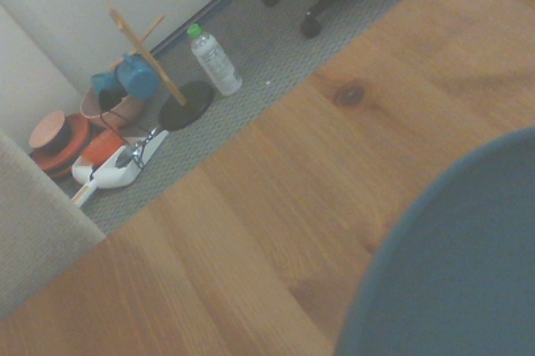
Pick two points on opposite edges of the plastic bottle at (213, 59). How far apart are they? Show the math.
Real span ~ 22.1 cm
Edge pixels: (191, 27), (235, 92)
Span in pixels = sqrt((235 - 191)**2 + (92 - 27)**2) = 78 px
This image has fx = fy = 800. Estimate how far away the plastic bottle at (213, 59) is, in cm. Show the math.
Depth = focal length * real span / span in pixels = 800 * 22.1 / 78 = 226.7 cm
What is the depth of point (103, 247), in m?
0.582
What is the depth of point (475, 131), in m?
0.447
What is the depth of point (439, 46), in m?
0.506
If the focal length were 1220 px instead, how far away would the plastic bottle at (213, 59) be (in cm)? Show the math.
Depth = focal length * real span / span in pixels = 1220 * 22.1 / 78 = 345.7 cm
